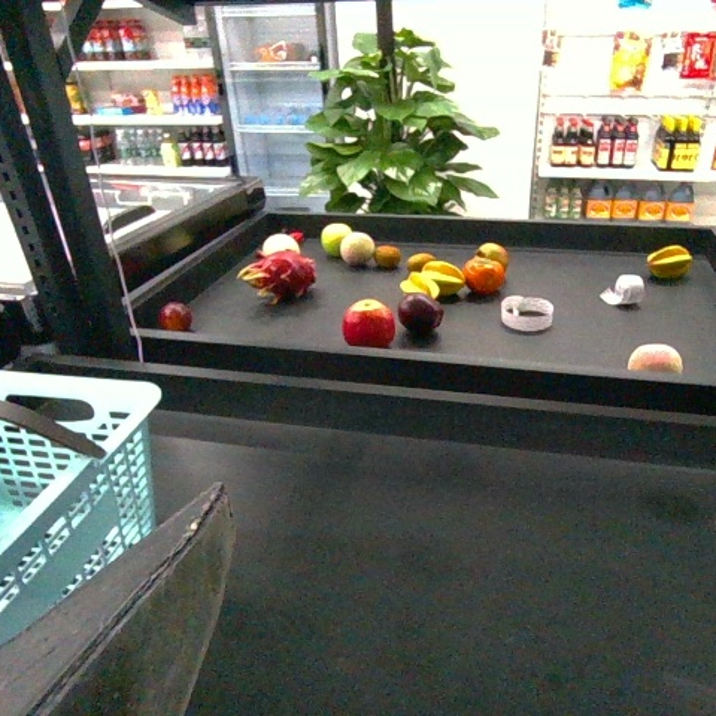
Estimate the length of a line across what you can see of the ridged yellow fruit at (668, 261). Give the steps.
Actual size ≈ 9.0 cm
Edges: (648, 261), (691, 261)
Apparent size = 691 − 648 = 43 px
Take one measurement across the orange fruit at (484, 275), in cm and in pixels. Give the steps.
Actual size ≈ 8.6 cm
Edges: (464, 275), (504, 275)
Apparent size = 504 − 464 = 40 px
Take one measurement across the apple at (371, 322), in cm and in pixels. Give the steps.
Actual size ≈ 9.5 cm
Edges: (342, 322), (394, 322)
Apparent size = 394 − 342 = 52 px
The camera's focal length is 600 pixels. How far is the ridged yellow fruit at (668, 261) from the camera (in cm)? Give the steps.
Depth = focal length × actual size / apparent size = 600 × 9.0 / 43 = 125.6 cm
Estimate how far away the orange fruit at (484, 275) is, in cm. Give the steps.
Depth = focal length × actual size / apparent size = 600 × 8.6 / 40 = 129.0 cm
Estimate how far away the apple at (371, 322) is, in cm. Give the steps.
Depth = focal length × actual size / apparent size = 600 × 9.5 / 52 = 109.6 cm
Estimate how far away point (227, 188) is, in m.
1.673
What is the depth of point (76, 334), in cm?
92.7
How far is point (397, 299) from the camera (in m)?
1.276
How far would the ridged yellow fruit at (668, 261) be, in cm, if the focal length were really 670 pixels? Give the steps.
Depth = focal length × actual size / apparent size = 670 × 9.0 / 43 = 140.2 cm
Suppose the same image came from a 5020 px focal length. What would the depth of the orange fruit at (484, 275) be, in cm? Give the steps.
Depth = focal length × actual size / apparent size = 5020 × 8.6 / 40 = 1079.3 cm
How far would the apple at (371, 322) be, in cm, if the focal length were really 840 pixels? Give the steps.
Depth = focal length × actual size / apparent size = 840 × 9.5 / 52 = 153.5 cm
